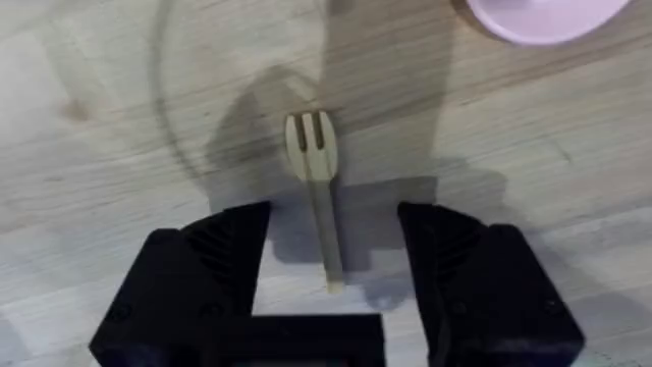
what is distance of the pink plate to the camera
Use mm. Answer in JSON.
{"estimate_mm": 156}

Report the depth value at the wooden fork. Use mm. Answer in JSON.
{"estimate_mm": 196}

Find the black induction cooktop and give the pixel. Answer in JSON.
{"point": null}

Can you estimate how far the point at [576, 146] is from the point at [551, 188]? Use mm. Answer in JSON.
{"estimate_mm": 25}

